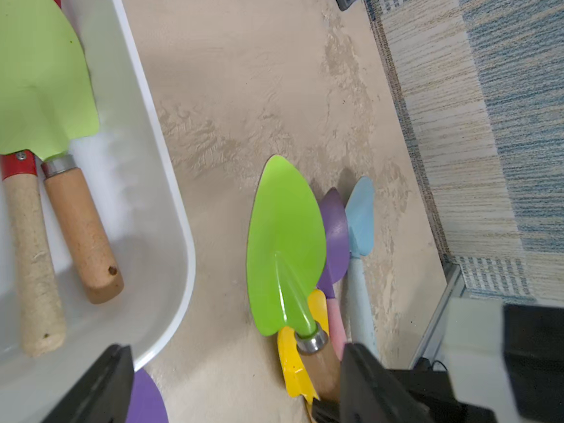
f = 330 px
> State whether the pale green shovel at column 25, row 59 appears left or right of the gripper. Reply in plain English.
In this image, the pale green shovel at column 25, row 59 sits on the gripper's left.
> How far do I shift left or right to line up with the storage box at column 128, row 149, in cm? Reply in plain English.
With respect to the gripper tips, the lateral displacement of the storage box at column 128, row 149 is 7.3 centimeters to the left.
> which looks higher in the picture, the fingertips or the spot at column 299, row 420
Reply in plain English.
The fingertips are higher in the picture.
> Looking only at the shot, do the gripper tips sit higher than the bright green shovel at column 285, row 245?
No.
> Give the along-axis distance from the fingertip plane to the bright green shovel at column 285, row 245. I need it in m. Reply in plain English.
Along where the gripper points, the separation between its tips and the bright green shovel at column 285, row 245 is 0.099 meters.
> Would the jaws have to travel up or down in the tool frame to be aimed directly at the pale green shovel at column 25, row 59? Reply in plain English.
In the end effector's frame, the vertical direction toward the pale green shovel at column 25, row 59 is up.
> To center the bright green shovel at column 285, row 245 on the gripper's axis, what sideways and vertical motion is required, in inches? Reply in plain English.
Aligning the claw with the bright green shovel at column 285, row 245 in the gripper's own frame takes 1.1 inches to the right and 1.5 inches down.
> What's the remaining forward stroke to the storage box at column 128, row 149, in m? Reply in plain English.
Along the gripper's pointing direction, the storage box at column 128, row 149 lies ahead of the fingertips by 0.140 meters.
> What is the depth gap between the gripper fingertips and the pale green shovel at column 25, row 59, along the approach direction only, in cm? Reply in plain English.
Only counting the approach direction, the pale green shovel at column 25, row 59 is forward of the fingertip plane by 13.1 centimeters.
